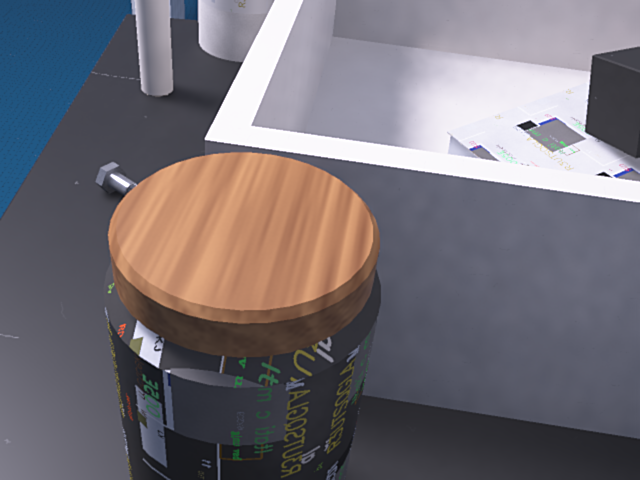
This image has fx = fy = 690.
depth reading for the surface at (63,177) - 0.41 metres
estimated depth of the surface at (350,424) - 0.20 metres
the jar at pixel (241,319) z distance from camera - 0.15 metres
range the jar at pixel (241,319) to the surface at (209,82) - 0.41 metres
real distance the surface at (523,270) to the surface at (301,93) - 0.20 metres
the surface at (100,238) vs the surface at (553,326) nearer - the surface at (553,326)
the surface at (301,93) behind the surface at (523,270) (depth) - 0.16 metres
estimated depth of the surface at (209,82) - 0.53 metres
